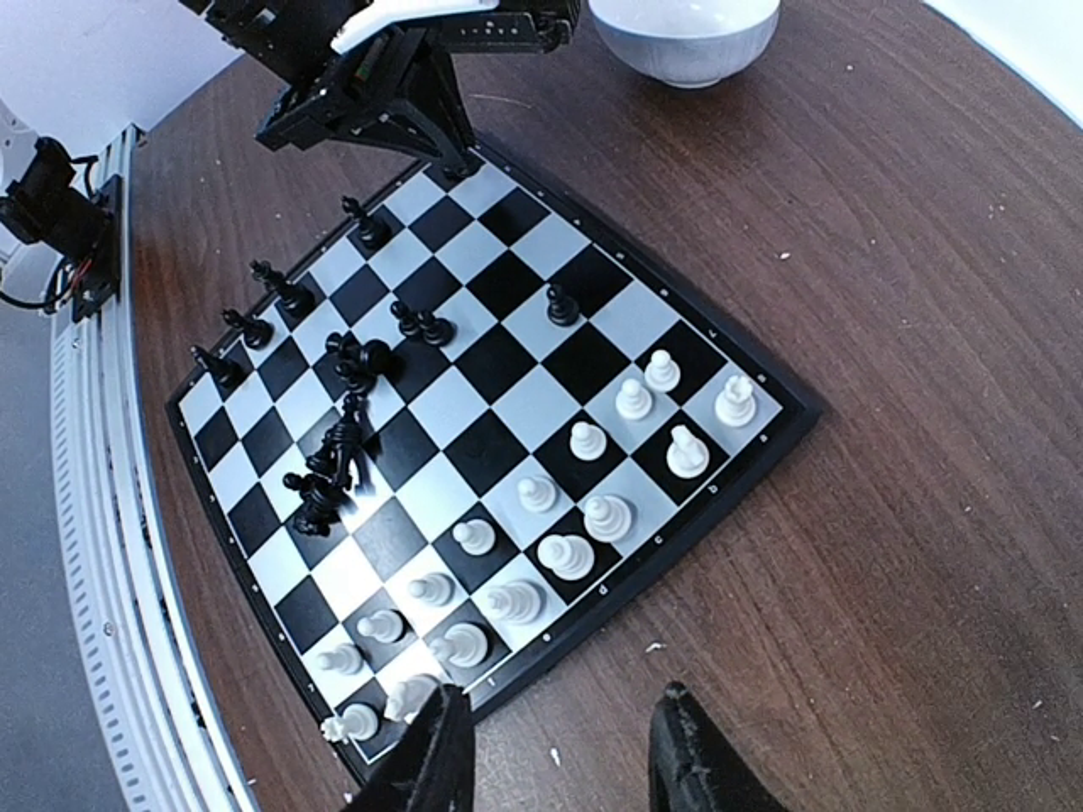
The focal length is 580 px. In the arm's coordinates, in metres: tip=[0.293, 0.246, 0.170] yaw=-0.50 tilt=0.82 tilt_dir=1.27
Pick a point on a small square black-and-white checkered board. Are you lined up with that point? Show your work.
Small square black-and-white checkered board: at (476, 415)
Spot straight below the gripper: (633, 657)
Error right in the image ≈ -0.068 m
Error up in the image ≈ 0.114 m
Image right, in the arm's axes = (cos(yaw), sin(yaw)) = (cos(-0.50), sin(-0.50)) = (0.878, -0.479)
Image up, in the arm's axes = (-sin(yaw), cos(yaw)) = (0.479, 0.878)
Move = error right × image right + error up × image up = -0.068 × (0.878, -0.479) + 0.114 × (0.479, 0.878) = (-0.005, 0.133) m
Target = tip + move = (0.293, 0.246) + (-0.005, 0.133) = (0.288, 0.379) m
Distance to move = √((-0.005)² + 0.133²) = 0.133 m
Lined up (within 0.02 m)? 0.133 ≥ 0.02, so no
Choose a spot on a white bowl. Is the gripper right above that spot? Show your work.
White bowl: at (689, 43)
Spot straight below the gripper: (633, 657)
Error right in the image ≈ 0.061 m
Error up in the image ≈ 0.301 m
Image right, in the arm's axes = (cos(yaw), sin(yaw)) = (cos(-0.50), sin(-0.50)) = (0.878, -0.479)
Image up, in the arm's axes = (-sin(yaw), cos(yaw)) = (0.479, 0.878)
Move = error right × image right + error up × image up = 0.061 × (0.878, -0.479) + 0.301 × (0.479, 0.878) = (0.198, 0.235) m
Target = tip + move = (0.293, 0.246) + (0.198, 0.235) = (0.491, 0.481) m
Distance to move = √(0.198² + 0.235²) = 0.307 m
Lined up (within 0.02 m)? 0.307 ≥ 0.02, so no
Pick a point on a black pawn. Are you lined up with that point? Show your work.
Black pawn: at (258, 330)
Spot straight below the gripper: (633, 657)
Error right in the image ≈ -0.213 m
Error up in the image ≈ 0.179 m
Image right, in the arm's axes = (cos(yaw), sin(yaw)) = (cos(-0.50), sin(-0.50)) = (0.878, -0.479)
Image up, in the arm's axes = (-sin(yaw), cos(yaw)) = (0.479, 0.878)
Move = error right × image right + error up × image up = -0.213 × (0.878, -0.479) + 0.179 × (0.479, 0.878) = (-0.101, 0.259) m
Target = tip + move = (0.293, 0.246) + (-0.101, 0.259) = (0.192, 0.505) m
Distance to move = √((-0.101)² + 0.259²) = 0.278 m
Lined up (within 0.02 m)? 0.278 ≥ 0.02, so no
